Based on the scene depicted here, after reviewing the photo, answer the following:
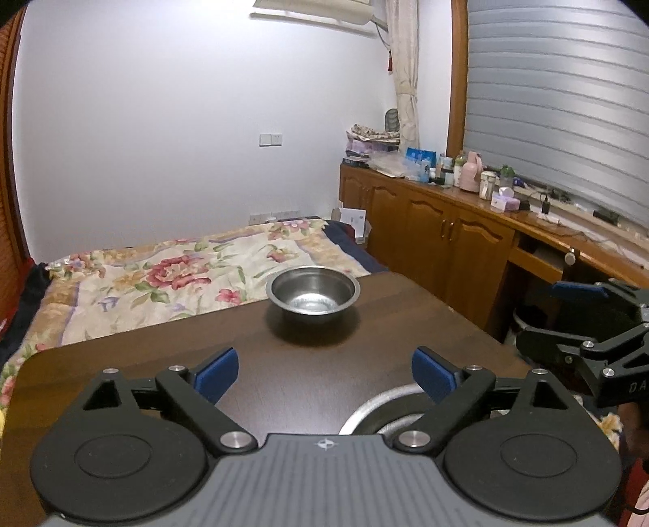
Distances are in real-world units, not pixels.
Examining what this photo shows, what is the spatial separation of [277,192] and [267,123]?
0.516m

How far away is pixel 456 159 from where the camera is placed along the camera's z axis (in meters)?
1.589

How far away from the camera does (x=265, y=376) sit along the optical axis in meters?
0.311

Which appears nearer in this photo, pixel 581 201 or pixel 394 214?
pixel 581 201

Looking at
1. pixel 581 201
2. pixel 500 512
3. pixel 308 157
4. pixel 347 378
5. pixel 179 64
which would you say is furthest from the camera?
pixel 308 157

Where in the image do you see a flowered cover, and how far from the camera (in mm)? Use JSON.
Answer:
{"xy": [183, 276], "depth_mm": 1009}

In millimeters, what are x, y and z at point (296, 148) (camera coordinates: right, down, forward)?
(-227, -967, 2013)

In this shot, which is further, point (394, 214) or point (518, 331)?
point (394, 214)

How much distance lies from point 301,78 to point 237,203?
1.016m

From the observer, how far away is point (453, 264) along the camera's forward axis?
143.8cm

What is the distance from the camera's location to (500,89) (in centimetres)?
129.9

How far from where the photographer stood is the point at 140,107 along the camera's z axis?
1.375m

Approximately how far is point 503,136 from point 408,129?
69.2cm

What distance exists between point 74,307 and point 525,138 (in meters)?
2.204

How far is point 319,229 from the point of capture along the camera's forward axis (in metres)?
1.430

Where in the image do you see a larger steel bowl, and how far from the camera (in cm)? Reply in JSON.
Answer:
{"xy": [385, 405], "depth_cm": 22.5}

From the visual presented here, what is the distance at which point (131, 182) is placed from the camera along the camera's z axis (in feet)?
5.172

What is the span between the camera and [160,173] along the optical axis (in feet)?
5.407

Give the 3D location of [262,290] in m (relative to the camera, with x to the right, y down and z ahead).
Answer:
(-0.212, 0.022, 0.972)

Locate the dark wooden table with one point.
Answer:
[162,365]

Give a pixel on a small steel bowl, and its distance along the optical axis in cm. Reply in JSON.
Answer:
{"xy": [313, 294], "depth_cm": 44.9}
